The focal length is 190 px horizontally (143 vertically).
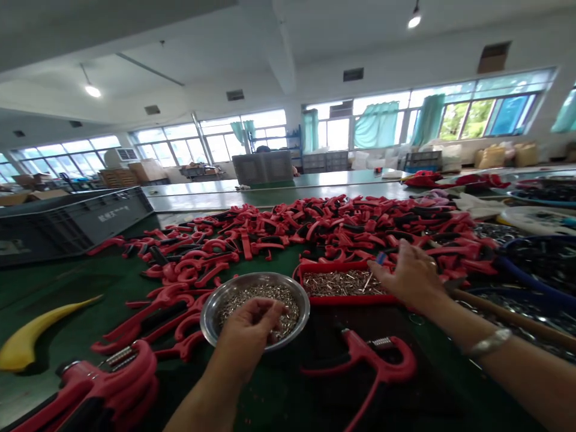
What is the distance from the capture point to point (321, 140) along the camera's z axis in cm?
531.9

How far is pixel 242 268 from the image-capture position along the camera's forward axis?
1.697ft

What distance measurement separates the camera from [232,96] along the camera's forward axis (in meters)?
4.996

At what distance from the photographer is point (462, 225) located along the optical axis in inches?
22.11

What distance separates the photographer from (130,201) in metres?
0.956

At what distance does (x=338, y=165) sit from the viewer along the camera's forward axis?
16.564ft

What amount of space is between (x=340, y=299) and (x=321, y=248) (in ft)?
0.721

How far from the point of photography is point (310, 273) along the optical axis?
44.9 centimetres

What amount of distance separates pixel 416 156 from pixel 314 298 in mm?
6336

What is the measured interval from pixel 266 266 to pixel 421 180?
1.276m

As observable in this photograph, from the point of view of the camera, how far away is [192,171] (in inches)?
260.82

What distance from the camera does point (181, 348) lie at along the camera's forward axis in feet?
0.906

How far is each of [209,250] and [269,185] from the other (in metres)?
1.474

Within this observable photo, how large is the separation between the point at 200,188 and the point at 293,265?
7024 mm

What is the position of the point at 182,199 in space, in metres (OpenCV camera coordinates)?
(-4.243, -0.869, 7.210)

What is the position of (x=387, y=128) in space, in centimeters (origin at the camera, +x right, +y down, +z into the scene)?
(272.0, -317.8, 538.1)

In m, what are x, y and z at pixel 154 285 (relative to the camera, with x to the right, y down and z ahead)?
(-0.374, 0.258, 0.491)
